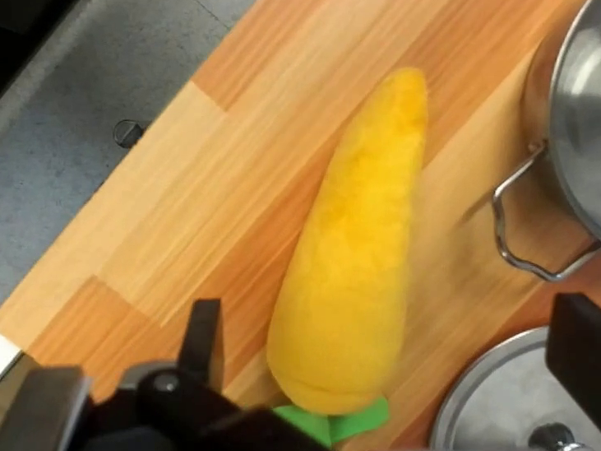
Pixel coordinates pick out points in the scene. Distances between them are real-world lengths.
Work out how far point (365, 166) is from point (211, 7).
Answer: 61.7cm
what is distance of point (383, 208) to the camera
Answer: 21.1cm
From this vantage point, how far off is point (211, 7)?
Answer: 75.8cm
